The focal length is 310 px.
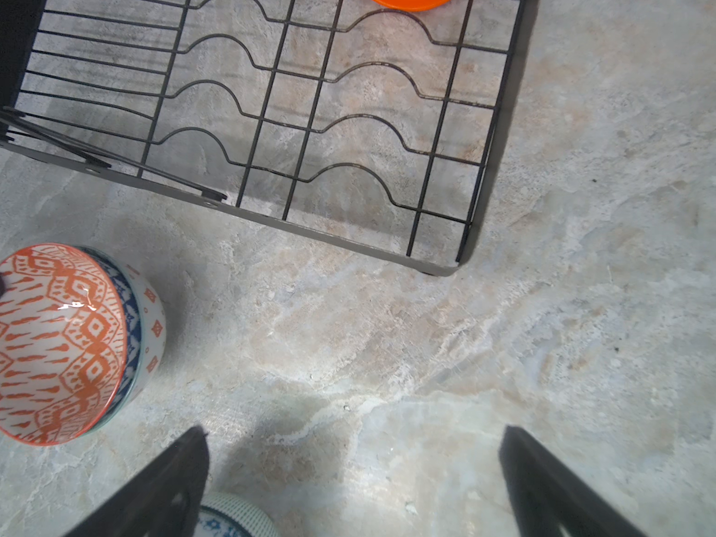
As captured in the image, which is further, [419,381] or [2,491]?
[2,491]

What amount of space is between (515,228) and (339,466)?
0.204 metres

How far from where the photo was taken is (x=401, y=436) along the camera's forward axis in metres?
0.222

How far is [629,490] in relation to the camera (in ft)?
0.640

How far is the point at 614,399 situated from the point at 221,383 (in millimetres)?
280

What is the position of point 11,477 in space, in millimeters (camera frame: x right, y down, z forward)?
(-306, 173, 275)

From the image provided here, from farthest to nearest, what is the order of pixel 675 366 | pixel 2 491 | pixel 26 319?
pixel 2 491, pixel 26 319, pixel 675 366

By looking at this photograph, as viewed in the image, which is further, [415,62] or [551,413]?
[415,62]

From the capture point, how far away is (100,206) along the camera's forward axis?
28.1 centimetres

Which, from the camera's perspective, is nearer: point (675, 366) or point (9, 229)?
point (675, 366)

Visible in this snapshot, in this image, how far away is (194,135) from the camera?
266mm

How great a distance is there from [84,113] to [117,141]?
0.047m

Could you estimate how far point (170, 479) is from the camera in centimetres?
6.8

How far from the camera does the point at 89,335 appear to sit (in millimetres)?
240

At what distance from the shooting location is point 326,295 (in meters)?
0.240

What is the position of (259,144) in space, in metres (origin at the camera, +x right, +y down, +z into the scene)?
(-0.081, -0.095, 0.254)

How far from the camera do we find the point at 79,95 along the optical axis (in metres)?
0.291

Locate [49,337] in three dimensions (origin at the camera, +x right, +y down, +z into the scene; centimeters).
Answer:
(-23.0, 4.8, 23.1)

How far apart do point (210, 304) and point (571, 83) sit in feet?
1.030

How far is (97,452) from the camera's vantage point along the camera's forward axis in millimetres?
263

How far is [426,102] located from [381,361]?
0.183 metres

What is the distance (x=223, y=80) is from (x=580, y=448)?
37.1 centimetres

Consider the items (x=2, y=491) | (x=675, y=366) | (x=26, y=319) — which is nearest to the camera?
(x=675, y=366)
